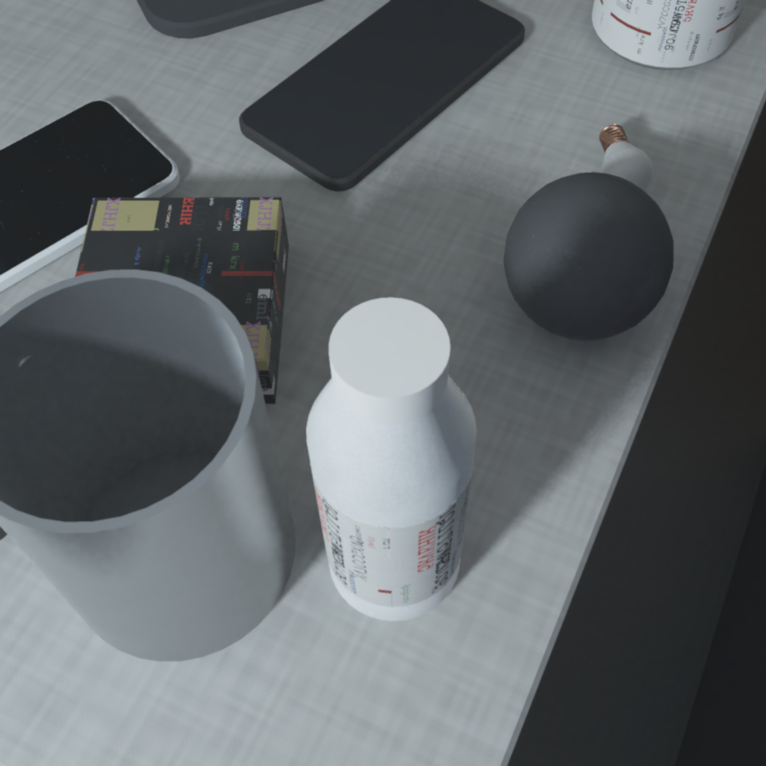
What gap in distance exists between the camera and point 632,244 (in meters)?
0.350

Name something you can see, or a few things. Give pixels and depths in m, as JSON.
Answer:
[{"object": "bulb", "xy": [624, 158], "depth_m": 0.426}, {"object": "phone", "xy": [379, 86], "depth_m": 0.475}]

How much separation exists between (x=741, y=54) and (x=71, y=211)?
347 mm

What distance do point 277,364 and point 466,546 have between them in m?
0.109

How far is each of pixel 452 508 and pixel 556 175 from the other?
9.11 inches

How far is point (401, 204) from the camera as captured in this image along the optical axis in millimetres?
444

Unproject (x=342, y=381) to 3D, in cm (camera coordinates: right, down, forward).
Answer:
(-1.0, 0.0, 23.1)

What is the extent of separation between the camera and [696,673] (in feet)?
3.484

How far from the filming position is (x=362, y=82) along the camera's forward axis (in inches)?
18.79

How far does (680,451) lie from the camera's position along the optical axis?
1211 millimetres

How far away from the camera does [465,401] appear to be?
267 mm

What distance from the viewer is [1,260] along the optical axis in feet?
1.376

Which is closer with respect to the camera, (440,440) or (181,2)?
(440,440)

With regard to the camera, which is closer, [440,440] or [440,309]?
[440,440]

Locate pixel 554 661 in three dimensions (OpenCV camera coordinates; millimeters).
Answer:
(193, 314, 1072)

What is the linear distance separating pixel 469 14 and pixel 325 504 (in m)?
0.328

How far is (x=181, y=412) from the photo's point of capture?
1.137 feet
